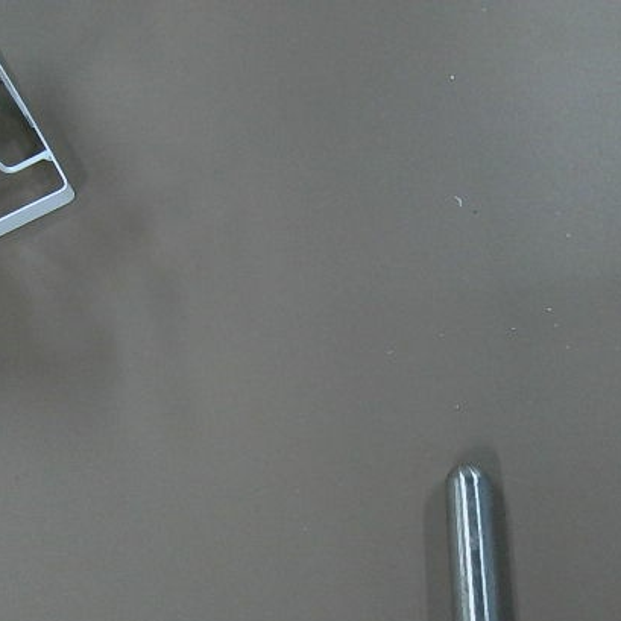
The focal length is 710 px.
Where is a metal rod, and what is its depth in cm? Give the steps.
Pixel: (468, 486)
Edges: (455, 599), (497, 596)
Size in the image = √((497 - 455)² + (599 - 596)²) = 42 px
True size ≈ 2.2 cm
Depth = focal length · true size / size in the image = 710 · 2.2 / 42 = 37.2 cm
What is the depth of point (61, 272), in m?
0.40
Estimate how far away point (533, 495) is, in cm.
38.8
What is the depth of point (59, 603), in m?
0.36
